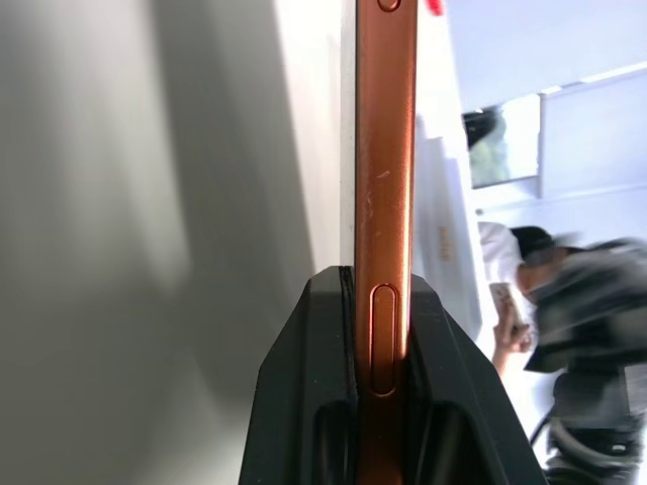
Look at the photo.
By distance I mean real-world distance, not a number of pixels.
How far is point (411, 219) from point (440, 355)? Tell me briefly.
They're about 2.3 cm apart.
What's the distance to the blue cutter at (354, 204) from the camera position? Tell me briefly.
This photo doesn't show any blue cutter.
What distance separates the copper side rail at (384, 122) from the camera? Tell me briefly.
6.9 cm from the camera.
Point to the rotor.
I don't see the rotor anywhere in the frame.
